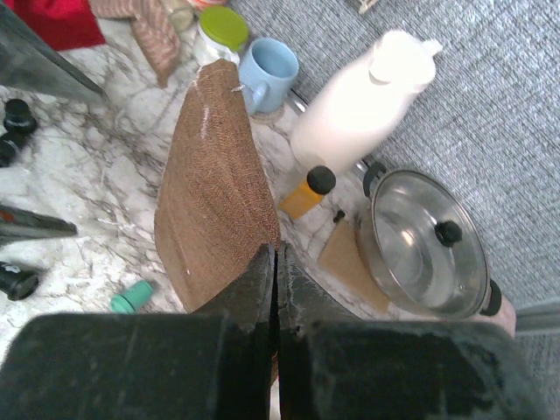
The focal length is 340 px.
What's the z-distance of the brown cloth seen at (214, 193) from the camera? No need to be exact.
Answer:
17 cm.
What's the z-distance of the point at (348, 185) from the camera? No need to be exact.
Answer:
66 cm.
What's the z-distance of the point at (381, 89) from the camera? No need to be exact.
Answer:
47 cm.
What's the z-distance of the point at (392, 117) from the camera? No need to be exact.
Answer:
50 cm.
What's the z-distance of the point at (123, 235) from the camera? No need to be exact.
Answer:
46 cm.
